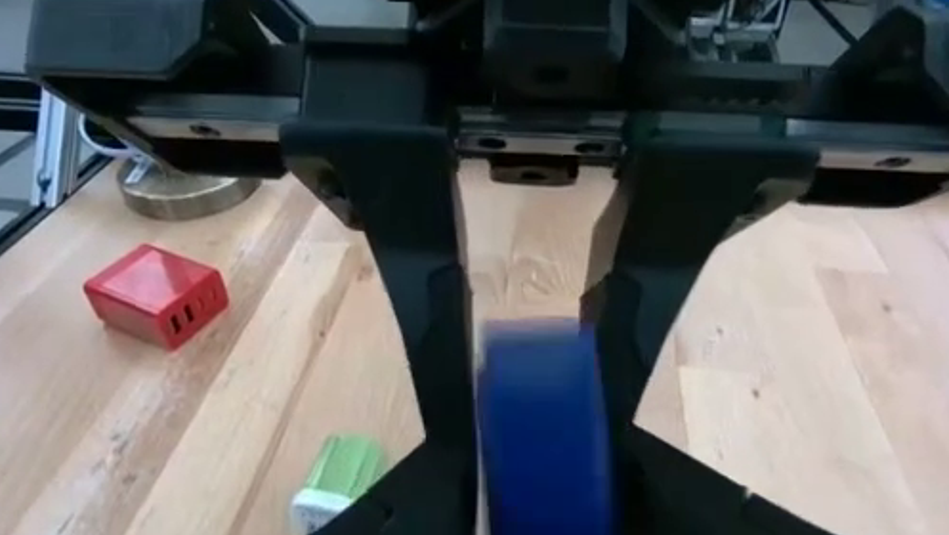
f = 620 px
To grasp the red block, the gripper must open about 6 cm.
